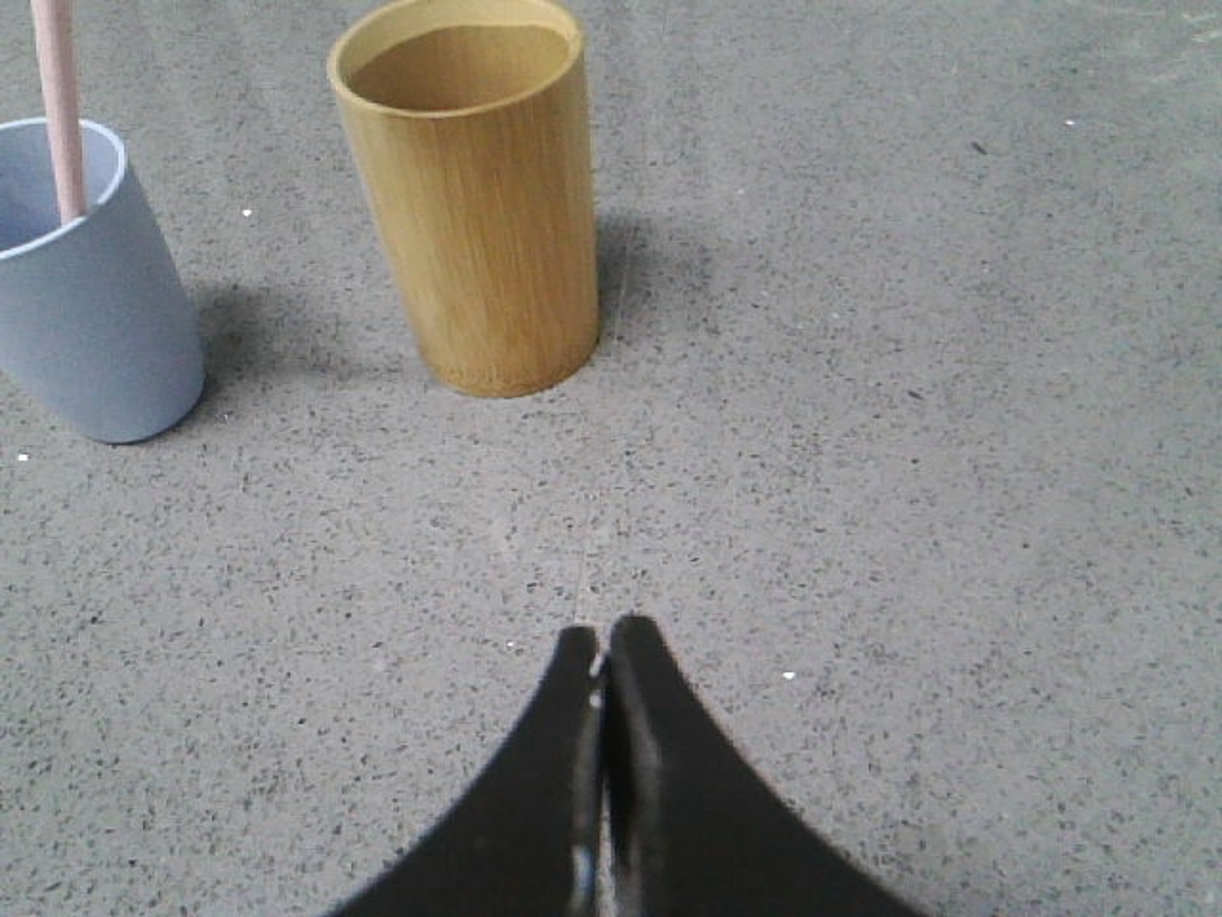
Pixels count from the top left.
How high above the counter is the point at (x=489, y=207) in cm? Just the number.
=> 9.5
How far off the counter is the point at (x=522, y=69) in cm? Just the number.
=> 10.8
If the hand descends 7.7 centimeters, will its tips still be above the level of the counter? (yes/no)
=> Yes.
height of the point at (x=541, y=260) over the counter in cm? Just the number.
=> 6.5
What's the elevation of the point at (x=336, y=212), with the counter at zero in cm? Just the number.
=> 0.0
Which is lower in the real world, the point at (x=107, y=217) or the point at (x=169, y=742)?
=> point at (x=169, y=742)
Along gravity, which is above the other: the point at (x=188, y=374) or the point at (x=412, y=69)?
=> point at (x=412, y=69)
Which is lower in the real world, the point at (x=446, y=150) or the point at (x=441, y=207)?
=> point at (x=441, y=207)
